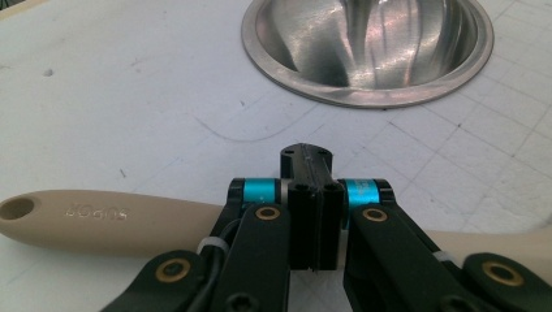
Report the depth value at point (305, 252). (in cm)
Estimated at 7.6 centimeters.
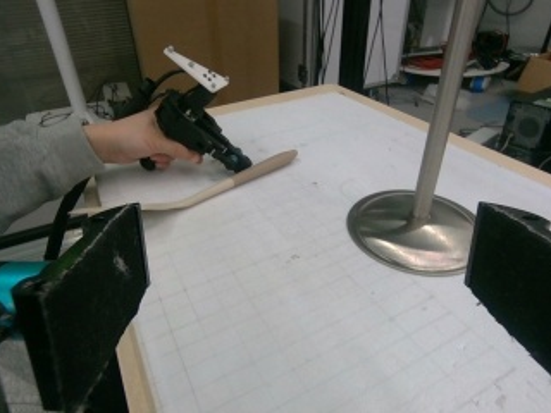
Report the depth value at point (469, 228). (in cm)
Estimated at 39.9 centimeters.
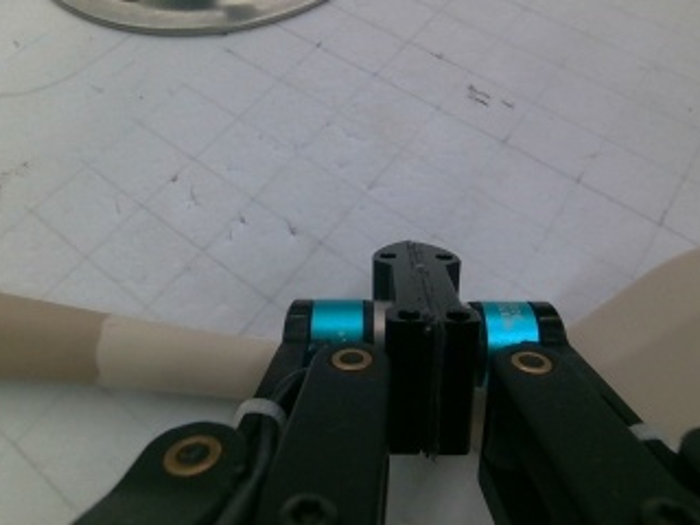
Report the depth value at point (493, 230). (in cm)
Estimated at 12.6 centimeters.
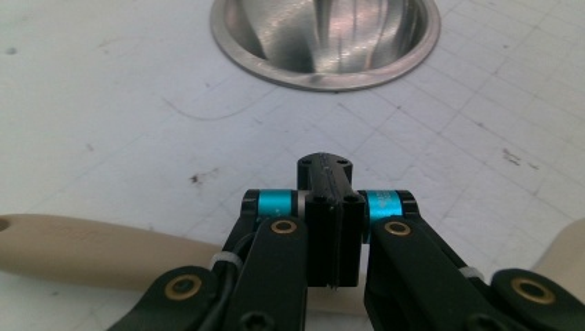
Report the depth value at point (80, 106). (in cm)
Estimated at 15.8 centimeters.
